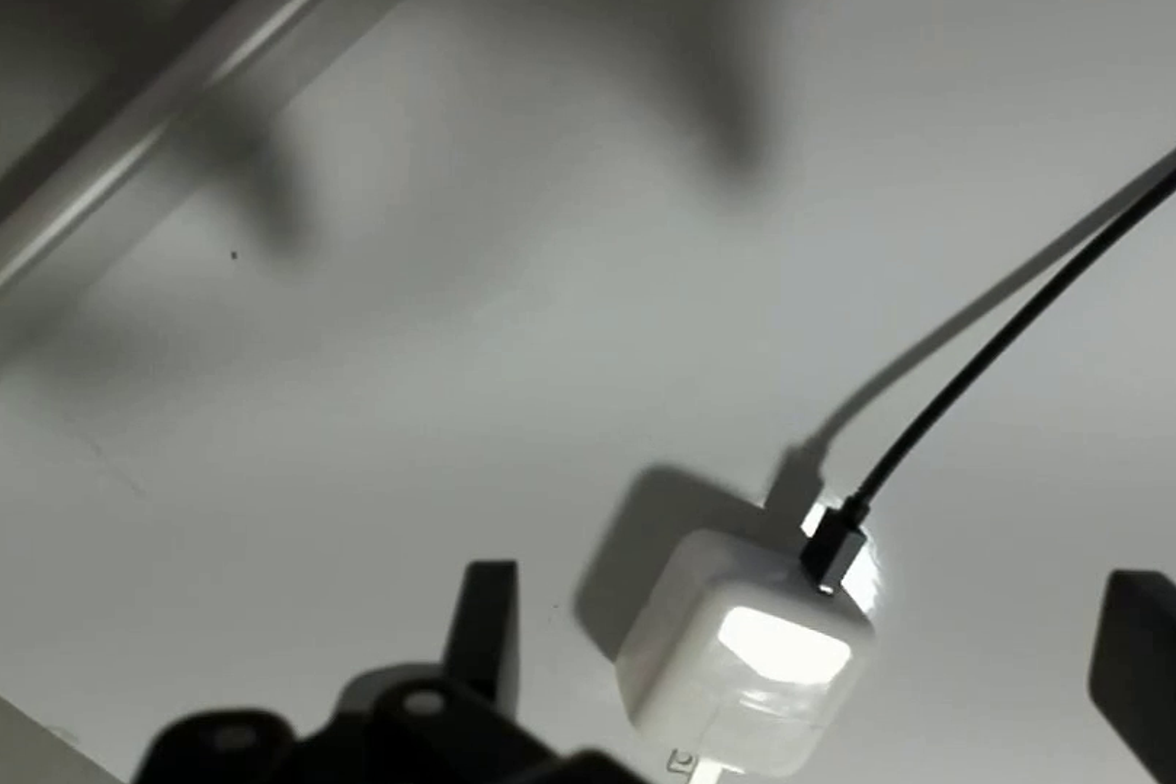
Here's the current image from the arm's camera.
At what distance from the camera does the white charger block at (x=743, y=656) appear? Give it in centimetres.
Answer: ~22.9 cm.
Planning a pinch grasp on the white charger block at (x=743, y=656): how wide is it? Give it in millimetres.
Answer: ~49 mm.
